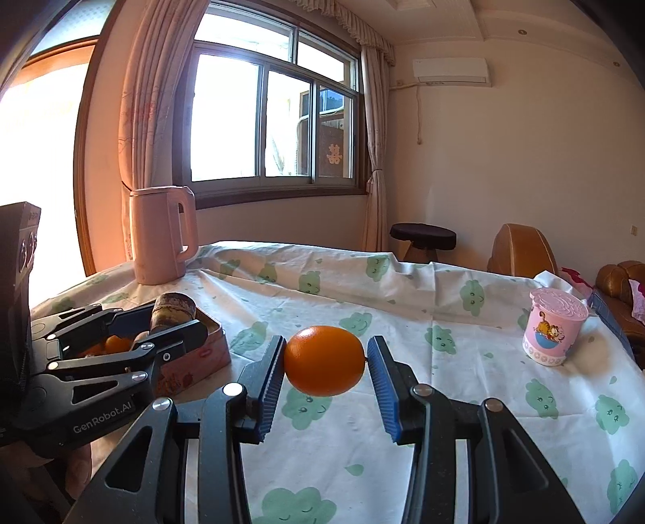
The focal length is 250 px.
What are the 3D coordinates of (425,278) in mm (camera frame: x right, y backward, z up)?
(170, -396, -1)

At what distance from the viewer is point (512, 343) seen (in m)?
0.281

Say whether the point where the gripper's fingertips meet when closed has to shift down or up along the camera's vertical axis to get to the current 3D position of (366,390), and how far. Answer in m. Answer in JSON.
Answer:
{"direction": "down", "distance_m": 0.078}

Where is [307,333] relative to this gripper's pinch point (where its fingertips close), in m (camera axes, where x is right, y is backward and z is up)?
(-0.009, 0.015, 0.011)

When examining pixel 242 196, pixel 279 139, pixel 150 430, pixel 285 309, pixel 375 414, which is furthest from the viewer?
pixel 279 139

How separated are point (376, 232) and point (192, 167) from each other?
1.749 m

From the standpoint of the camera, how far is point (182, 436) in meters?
0.060

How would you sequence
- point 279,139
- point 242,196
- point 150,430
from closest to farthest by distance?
1. point 150,430
2. point 242,196
3. point 279,139

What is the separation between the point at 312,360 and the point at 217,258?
488 millimetres

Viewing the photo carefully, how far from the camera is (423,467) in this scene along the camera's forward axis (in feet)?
0.144

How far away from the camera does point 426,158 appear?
7.022 feet

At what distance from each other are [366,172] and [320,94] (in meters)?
0.903

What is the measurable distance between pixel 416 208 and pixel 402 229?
0.543 meters

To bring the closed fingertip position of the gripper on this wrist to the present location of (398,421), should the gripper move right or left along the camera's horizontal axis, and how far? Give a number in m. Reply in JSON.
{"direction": "right", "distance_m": 0.022}

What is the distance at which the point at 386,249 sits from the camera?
248.6 centimetres

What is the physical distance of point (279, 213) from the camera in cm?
162.5

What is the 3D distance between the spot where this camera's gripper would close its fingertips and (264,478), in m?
0.125

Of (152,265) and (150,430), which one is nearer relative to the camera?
(150,430)

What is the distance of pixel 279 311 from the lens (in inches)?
15.05

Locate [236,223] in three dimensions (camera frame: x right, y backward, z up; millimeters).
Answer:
(-532, -1388, 321)

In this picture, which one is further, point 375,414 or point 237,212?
point 237,212

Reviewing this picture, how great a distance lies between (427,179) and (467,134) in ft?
2.123

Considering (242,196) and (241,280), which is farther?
(242,196)

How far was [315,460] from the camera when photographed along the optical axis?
157 mm

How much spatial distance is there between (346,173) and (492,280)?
213.5 centimetres

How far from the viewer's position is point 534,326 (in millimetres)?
244

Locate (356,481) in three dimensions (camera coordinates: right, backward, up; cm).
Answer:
(2.3, -13.7, -15.3)
